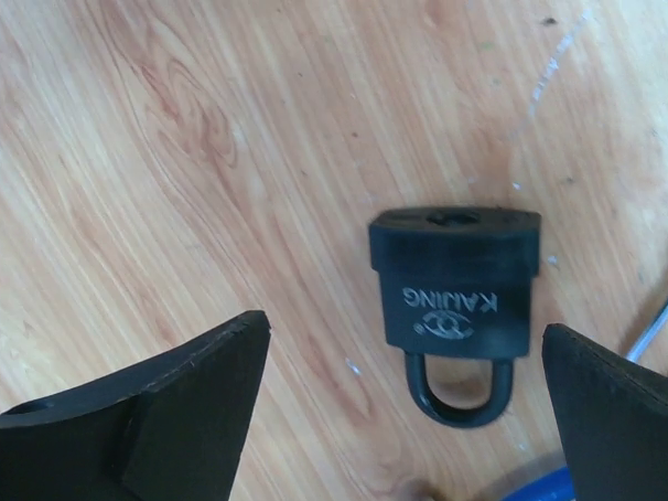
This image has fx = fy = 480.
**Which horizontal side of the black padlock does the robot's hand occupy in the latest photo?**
left

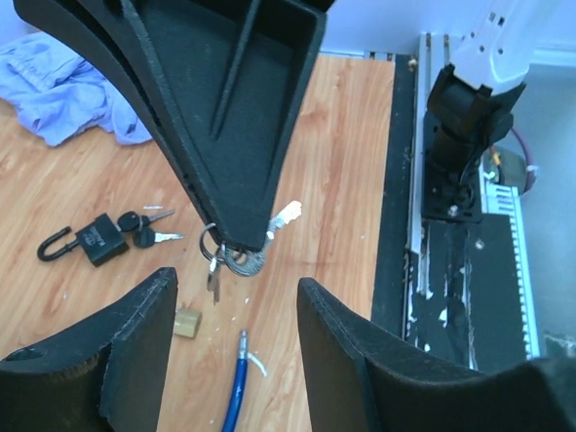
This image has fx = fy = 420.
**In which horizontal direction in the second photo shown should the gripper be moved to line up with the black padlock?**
left

